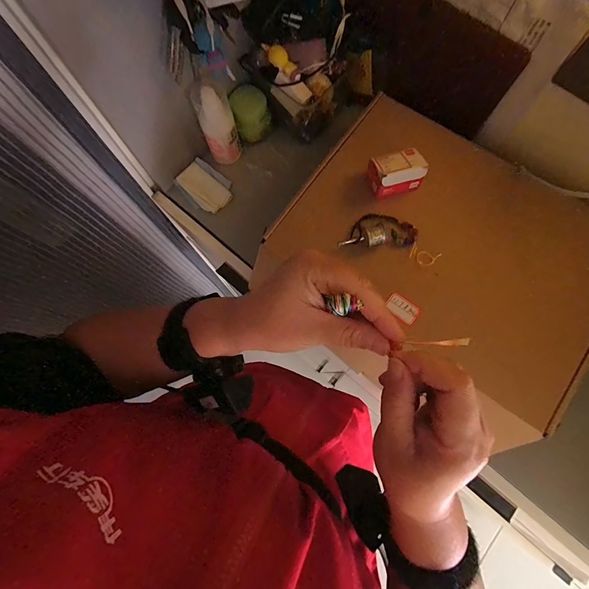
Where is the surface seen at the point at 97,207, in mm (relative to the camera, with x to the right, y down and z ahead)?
(-279, -123, 451)

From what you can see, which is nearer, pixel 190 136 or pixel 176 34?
pixel 176 34

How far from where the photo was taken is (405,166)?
0.346 metres

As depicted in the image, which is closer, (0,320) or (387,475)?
(387,475)

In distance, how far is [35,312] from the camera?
1.525ft

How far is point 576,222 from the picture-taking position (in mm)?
401

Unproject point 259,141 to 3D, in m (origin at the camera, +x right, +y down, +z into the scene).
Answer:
(-0.054, -0.234, 0.485)

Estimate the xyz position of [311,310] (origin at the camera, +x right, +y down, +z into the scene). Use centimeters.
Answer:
(1.2, 1.1, 21.1)

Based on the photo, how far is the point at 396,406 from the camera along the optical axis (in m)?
0.198

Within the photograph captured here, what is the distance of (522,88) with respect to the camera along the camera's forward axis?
13.90 inches

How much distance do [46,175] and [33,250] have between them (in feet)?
0.357

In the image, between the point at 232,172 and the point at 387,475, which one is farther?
the point at 232,172

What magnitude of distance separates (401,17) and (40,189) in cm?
49.4

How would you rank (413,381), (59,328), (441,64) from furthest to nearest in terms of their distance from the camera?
(59,328) → (441,64) → (413,381)

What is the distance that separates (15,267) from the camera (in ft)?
1.364

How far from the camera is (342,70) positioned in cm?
45.0

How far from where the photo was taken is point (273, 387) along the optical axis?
41.1 centimetres

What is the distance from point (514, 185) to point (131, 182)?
54.2 cm

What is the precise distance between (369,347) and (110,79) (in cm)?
39.2

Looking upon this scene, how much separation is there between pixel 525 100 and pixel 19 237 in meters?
0.624

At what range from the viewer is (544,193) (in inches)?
16.68

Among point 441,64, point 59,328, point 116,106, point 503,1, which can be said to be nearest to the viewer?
point 503,1

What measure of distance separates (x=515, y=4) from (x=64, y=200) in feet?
1.793
